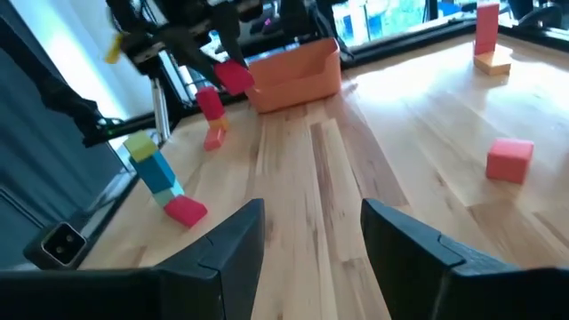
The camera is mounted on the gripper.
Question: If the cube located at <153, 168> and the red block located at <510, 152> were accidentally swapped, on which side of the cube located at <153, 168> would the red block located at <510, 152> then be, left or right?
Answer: left

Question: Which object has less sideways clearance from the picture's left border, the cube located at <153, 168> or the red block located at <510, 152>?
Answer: the cube

